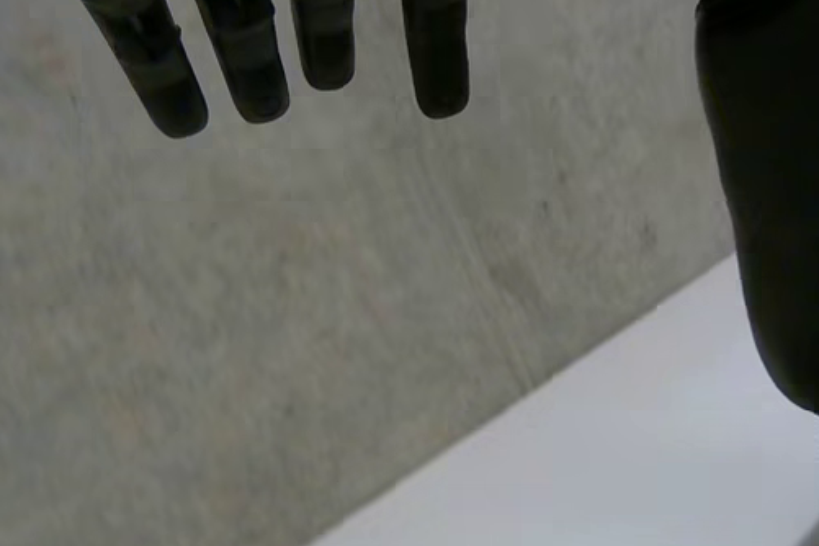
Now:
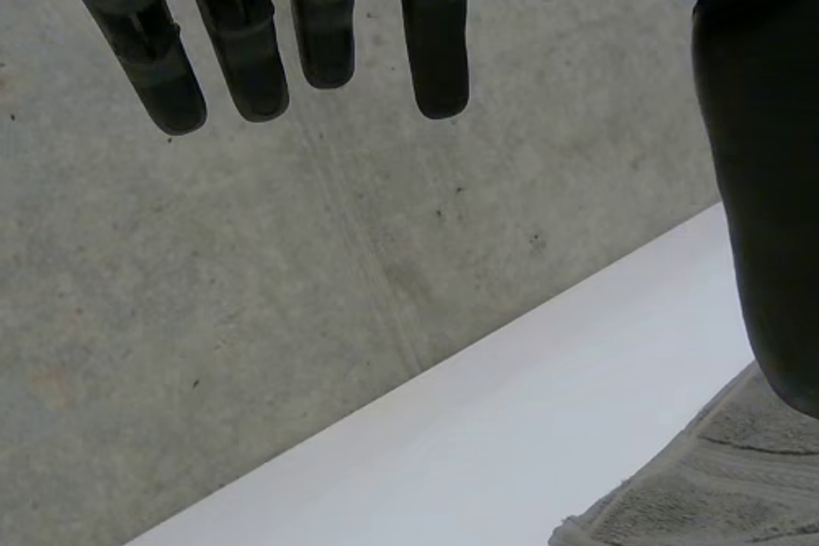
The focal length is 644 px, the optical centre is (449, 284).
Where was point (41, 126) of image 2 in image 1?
[105, 110]
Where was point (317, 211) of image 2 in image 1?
[415, 205]
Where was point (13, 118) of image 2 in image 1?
[74, 101]
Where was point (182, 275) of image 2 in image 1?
[268, 282]
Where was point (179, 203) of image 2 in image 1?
[262, 198]
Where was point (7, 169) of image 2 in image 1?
[67, 161]
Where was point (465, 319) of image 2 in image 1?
[577, 326]
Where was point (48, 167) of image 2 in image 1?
[114, 158]
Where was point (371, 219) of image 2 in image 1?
[473, 214]
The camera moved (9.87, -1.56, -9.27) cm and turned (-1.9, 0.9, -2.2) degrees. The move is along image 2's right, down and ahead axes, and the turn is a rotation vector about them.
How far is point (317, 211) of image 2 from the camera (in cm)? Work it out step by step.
In image 1: (415, 205)
Lens distortion: small
Corrected for the turn = (415, 205) rotated by (1.9, -0.9, 2.2) degrees = (408, 182)
Disparity in x = 408 - 317 = 91 px
Pixels from centre = 408 - 449 = -41 px
Depth = (focal length * move right - pixels from centre * move ahead) / disparity = (644 * 9.87 - (-41) * (-9.27)) / 91 = (6356.28 - 380.07) / 91 = 5976.21 / 91 = 65.7 cm
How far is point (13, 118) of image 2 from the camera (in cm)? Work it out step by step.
In image 1: (74, 101)
Lens distortion: small
Corrected for the turn = (74, 101) rotated by (1.9, -0.9, 2.2) degrees = (64, 61)
Disparity in y = 61 - 118 = -57 px
Pixels from centre = 61 - 284 = -223 px
Depth = (focal length * move down - pixels from centre * move ahead) / disparity = (644 * (-1.56) - (-223) * (-9.27)) / (-57) = (-1004.64 - 2067.21) / (-57) = -3071.85 / (-57) = 53.9 cm
